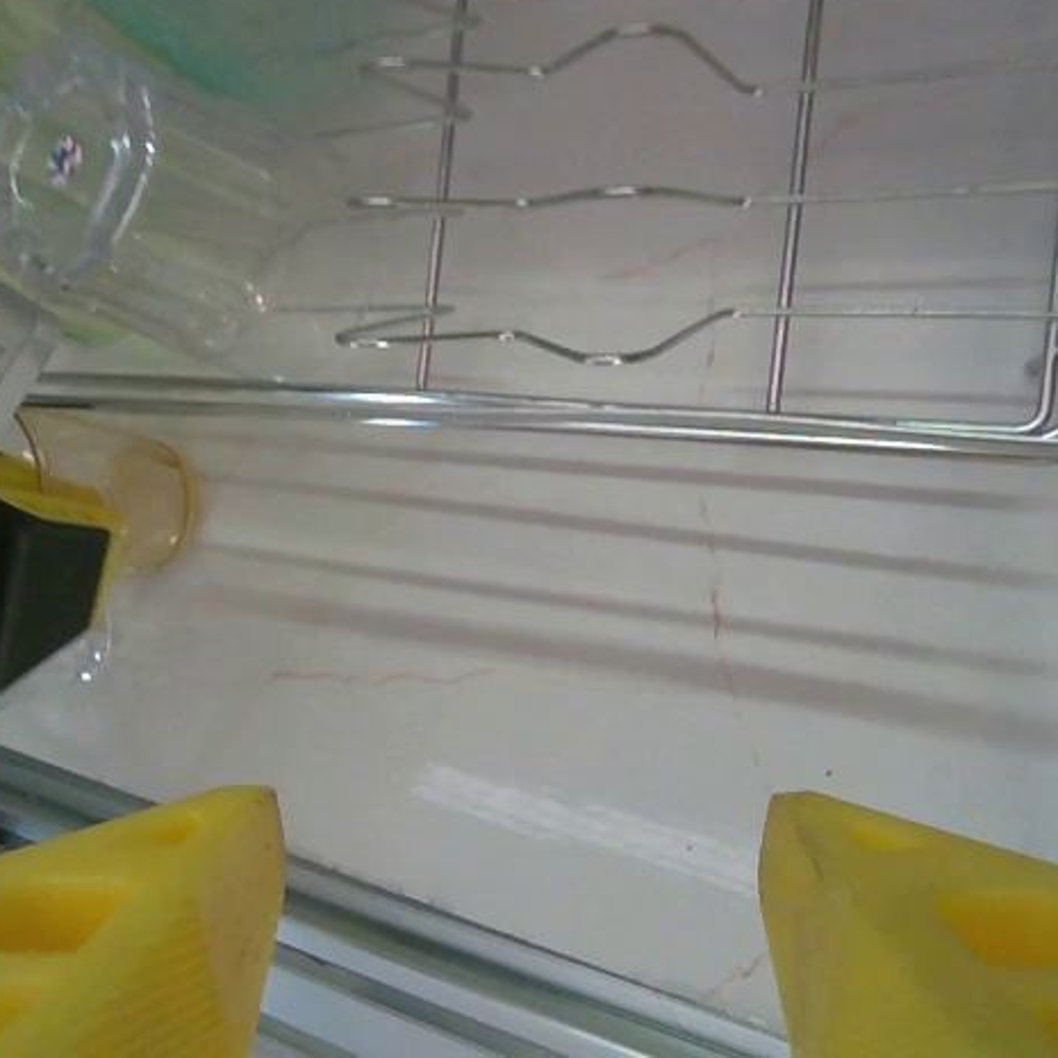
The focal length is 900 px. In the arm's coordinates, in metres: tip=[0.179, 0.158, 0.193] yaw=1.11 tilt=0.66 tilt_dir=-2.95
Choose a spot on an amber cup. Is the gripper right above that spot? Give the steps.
Amber cup: pixel (146, 506)
Where the gripper would land: (790, 654)
Error right in the image ≈ -0.232 m
Error up in the image ≈ 0.047 m
Image right, in the arm's axes = (cos(yaw), sin(yaw)) = (cos(1.11), sin(1.11)) = (0.445, 0.896)
Image up, in the arm's axes = (-sin(yaw), cos(yaw)) = (-0.896, 0.445)
Move = error right · image right + error up · image up = -0.232 · (0.445, 0.896) + 0.047 · (-0.896, 0.445) = (-0.145, -0.187) m
Goal = tip + move = (0.179, 0.158) + (-0.145, -0.187) = (0.034, -0.029) m
Length of the move = √((-0.145)² + (-0.187)²) = 0.237 m
Lined up (within 0.02 m)? 0.237 ≥ 0.02, so no
